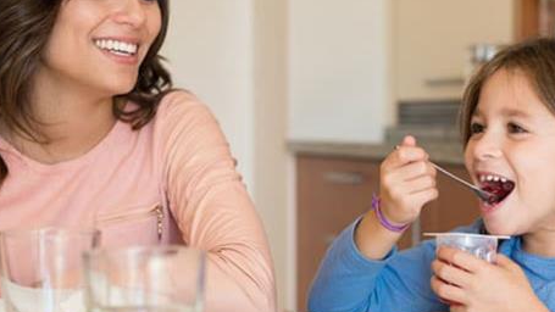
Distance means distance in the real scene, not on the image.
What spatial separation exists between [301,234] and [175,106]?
2.48m

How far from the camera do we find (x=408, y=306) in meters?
1.60

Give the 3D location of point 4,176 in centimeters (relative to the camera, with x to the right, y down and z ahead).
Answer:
(-39, 3, 177)

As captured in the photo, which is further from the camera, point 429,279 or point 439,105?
point 439,105

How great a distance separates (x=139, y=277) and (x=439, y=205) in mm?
2587

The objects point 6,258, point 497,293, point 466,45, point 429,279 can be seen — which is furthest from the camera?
point 466,45

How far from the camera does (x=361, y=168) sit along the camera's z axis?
3803mm

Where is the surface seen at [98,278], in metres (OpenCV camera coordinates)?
(-0.11, 0.08, 0.78)

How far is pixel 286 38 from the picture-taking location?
424 centimetres

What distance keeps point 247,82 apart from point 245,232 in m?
2.90

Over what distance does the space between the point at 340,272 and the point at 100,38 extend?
0.53m

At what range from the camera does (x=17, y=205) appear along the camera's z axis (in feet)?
5.86

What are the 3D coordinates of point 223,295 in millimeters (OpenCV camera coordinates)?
(-61, 158, 1416)

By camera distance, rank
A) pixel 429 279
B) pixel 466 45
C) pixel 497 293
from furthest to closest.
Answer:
pixel 466 45, pixel 429 279, pixel 497 293

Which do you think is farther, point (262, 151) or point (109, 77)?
point (262, 151)

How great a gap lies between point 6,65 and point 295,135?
8.27 ft

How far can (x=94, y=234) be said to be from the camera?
0.95 metres

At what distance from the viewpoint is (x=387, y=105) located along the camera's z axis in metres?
4.34

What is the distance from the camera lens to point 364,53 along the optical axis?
432 cm

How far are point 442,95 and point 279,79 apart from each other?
59 cm

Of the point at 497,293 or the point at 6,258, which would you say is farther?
the point at 497,293

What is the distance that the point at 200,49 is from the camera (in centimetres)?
438

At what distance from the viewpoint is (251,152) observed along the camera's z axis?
450cm
